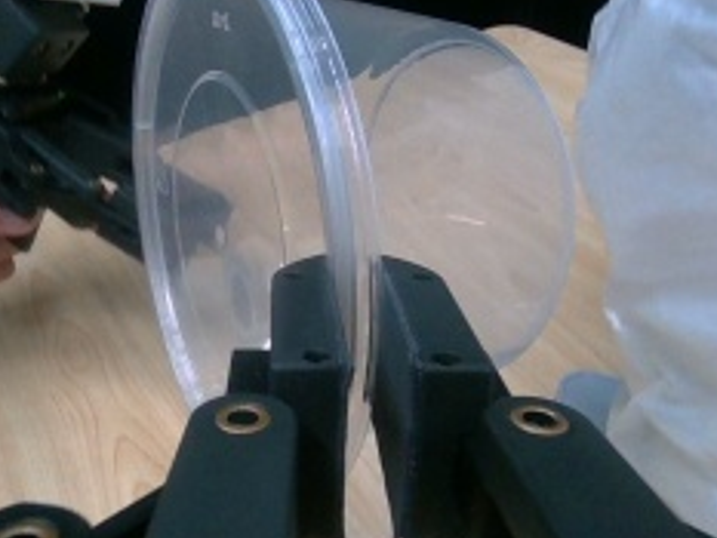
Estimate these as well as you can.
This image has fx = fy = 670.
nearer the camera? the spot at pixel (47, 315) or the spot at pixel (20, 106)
That's the spot at pixel (20, 106).
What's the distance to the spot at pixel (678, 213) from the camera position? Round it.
Estimated at 0.14 meters.
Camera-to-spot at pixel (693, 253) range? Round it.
Estimated at 0.14 meters.
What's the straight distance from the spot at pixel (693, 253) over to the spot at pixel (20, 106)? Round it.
Straight line: 0.25 meters.
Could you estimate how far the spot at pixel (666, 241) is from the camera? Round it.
About 0.14 meters.
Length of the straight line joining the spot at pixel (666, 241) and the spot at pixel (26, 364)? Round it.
~0.32 meters
